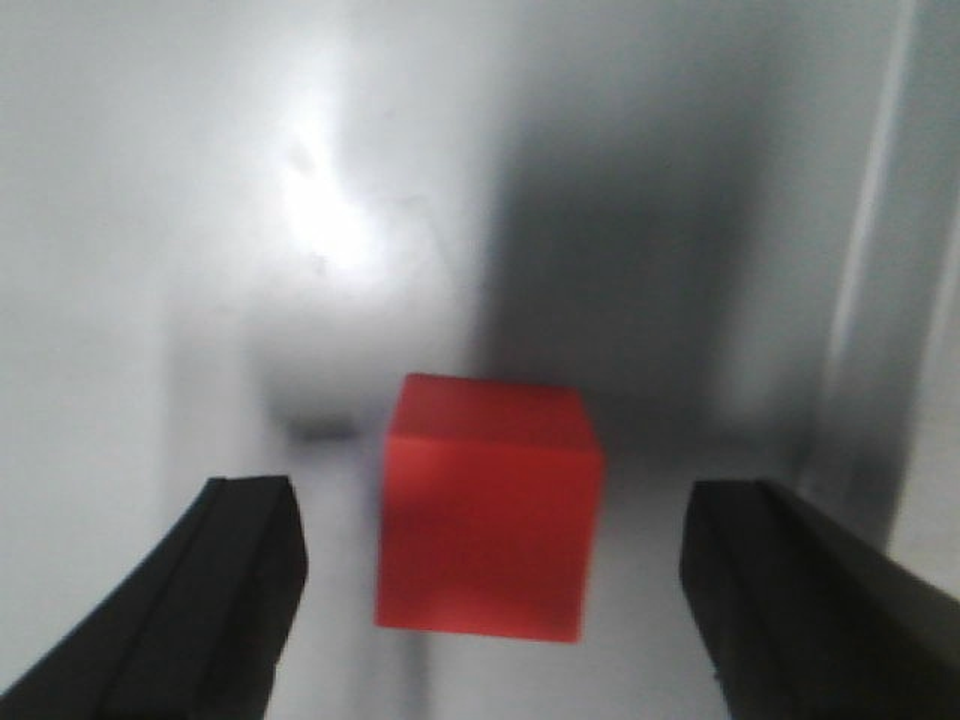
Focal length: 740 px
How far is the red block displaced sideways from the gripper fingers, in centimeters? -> right 0.2 cm
